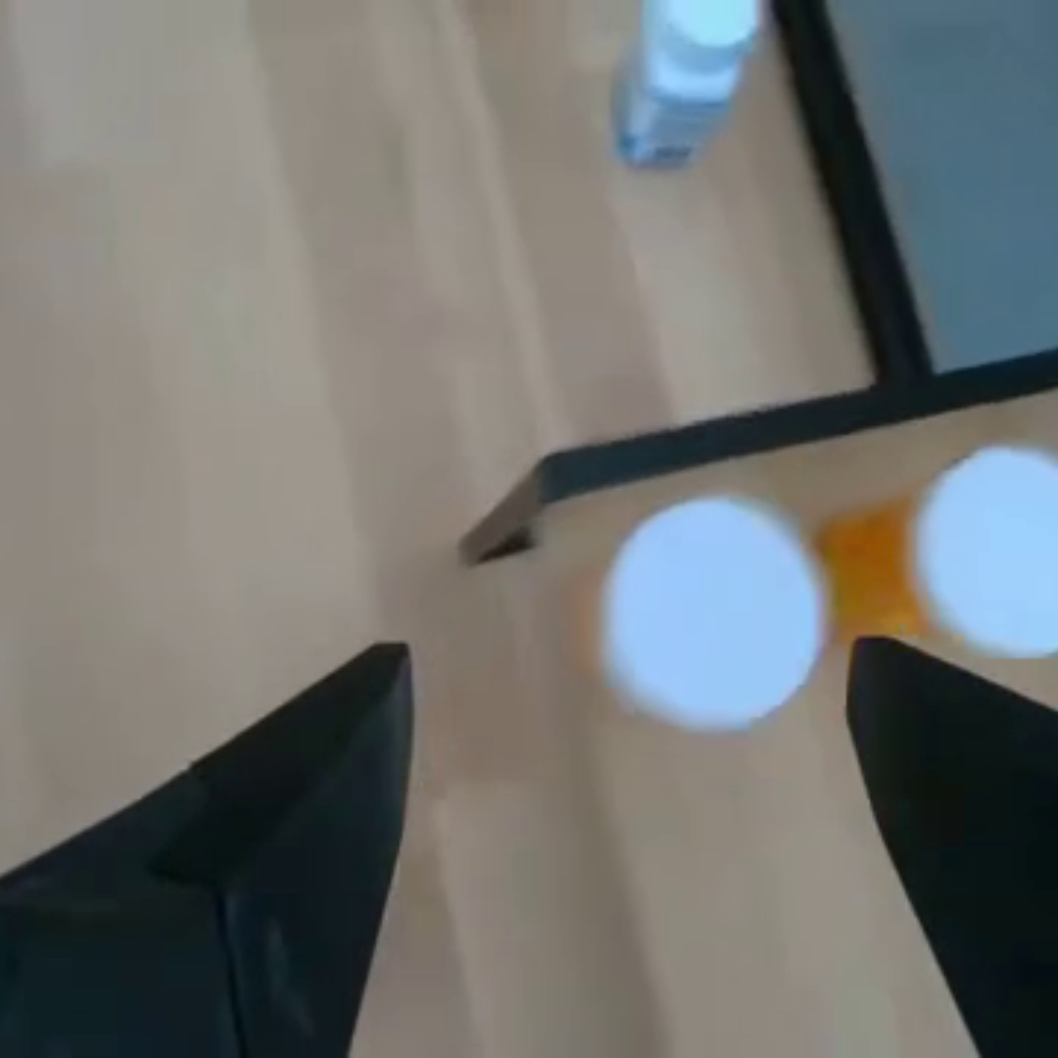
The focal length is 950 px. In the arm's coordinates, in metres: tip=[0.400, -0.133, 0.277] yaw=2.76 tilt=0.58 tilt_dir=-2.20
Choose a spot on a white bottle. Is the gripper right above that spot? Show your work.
White bottle: pixel (680, 74)
Where the gripper would land: (458, 704)
Error right in the picture: about 0.076 m
Error up in the picture: about 0.243 m
Picture right, in the arm's axes = (cos(yaw), sin(yaw)) = (cos(2.76), sin(2.76)) = (-0.928, 0.372)
Picture up, in the arm's axes = (-sin(yaw), cos(yaw)) = (-0.372, -0.928)
Move = error right * picture right + error up * picture up = 0.076 * (-0.928, 0.372) + 0.243 * (-0.372, -0.928) = (-0.161, -0.197) m
Target = tip + move = (0.400, -0.133) + (-0.161, -0.197) = (0.239, -0.330) m
Length of the move = sqrt((-0.161)^2 + (-0.197)^2) = 0.254 m
Lined up (within 0.02 m)? 0.254 >= 0.02, so no
